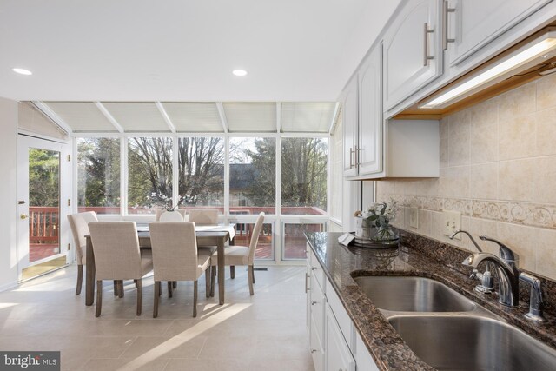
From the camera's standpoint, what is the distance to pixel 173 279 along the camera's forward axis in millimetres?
2773

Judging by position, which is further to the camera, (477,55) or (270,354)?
(270,354)

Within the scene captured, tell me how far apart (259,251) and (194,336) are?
2.30 meters

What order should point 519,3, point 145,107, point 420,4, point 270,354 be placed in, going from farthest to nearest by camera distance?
point 145,107
point 270,354
point 420,4
point 519,3

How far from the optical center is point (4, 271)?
3.51m

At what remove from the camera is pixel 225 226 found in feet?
12.6

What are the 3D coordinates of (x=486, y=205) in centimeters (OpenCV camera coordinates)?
(90, 9, 122)

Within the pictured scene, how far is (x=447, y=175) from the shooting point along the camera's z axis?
150 cm

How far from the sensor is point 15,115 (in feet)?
12.1

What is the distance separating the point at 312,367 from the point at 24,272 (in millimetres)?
4109

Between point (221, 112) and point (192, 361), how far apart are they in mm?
3255

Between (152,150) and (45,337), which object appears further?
(152,150)

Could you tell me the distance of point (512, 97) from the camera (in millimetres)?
1082

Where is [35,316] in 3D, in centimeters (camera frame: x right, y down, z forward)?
(-239, 129, 279)

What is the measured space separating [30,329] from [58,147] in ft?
9.58

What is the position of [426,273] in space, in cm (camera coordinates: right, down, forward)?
(69, 41, 132)

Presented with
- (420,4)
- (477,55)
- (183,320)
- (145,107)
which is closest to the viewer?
(477,55)

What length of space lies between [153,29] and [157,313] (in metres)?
2.53

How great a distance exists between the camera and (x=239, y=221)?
4625 mm

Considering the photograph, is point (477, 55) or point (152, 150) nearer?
point (477, 55)

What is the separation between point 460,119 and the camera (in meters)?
1.39

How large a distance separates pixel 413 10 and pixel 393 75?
276mm

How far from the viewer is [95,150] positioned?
475cm
